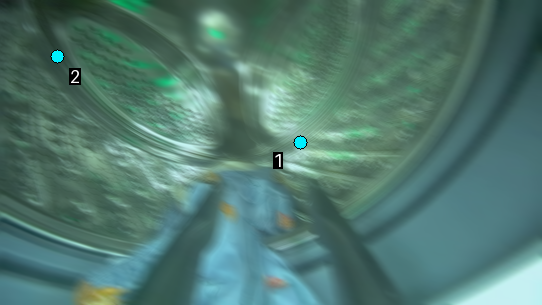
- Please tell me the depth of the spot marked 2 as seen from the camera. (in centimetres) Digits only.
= 28.0
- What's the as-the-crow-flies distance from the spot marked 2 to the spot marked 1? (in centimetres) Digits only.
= 40.6
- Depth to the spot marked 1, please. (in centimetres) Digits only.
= 41.8
